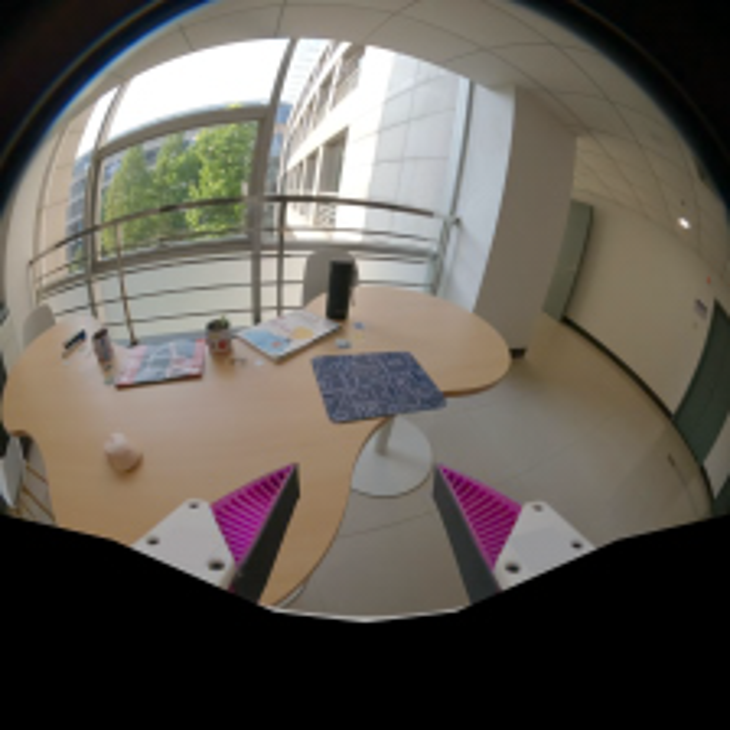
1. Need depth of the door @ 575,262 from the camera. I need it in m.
3.571 meters
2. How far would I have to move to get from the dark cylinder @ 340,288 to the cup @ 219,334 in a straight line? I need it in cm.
43.5 centimeters
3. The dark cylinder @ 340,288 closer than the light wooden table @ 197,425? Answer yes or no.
no
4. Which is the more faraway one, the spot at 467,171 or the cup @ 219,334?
the spot at 467,171
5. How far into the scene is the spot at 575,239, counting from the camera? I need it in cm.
342.0 centimeters
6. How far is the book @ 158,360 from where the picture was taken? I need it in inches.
25.8 inches
